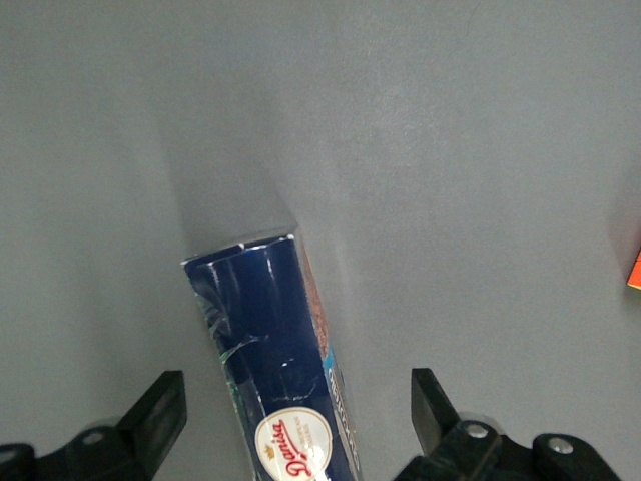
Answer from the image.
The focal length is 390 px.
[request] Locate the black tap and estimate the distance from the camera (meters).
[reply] This image doesn't seem to have a black tap in it.
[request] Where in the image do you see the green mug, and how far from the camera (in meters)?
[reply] I don't see a green mug.
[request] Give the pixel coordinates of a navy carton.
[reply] (275, 361)
